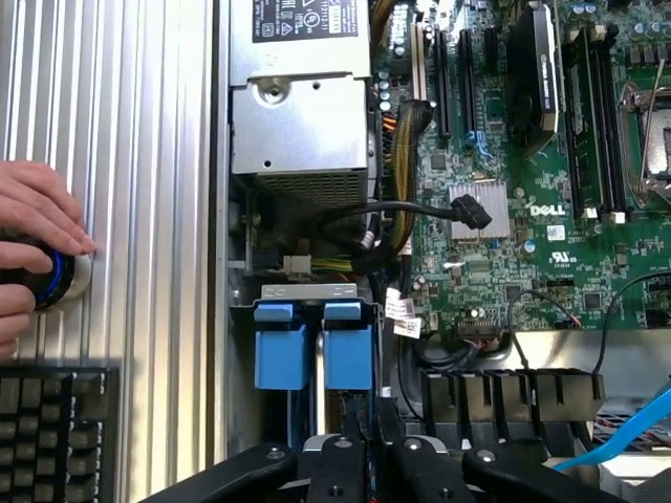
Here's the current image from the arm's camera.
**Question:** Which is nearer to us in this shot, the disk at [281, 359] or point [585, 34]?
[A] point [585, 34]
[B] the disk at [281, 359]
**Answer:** B

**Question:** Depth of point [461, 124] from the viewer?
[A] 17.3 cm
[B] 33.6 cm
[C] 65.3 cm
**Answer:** B

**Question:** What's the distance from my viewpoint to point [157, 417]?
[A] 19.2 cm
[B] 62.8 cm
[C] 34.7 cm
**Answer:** C

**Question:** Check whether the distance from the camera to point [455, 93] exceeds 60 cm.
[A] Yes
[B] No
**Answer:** B

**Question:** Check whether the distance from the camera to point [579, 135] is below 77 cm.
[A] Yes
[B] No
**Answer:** A

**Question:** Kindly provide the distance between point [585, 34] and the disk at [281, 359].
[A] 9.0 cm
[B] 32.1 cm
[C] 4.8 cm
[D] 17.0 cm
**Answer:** B

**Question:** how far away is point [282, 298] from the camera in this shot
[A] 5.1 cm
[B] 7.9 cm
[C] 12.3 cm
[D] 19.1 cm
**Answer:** D

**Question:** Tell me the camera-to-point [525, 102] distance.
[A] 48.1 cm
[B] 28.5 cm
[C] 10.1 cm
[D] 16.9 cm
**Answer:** B

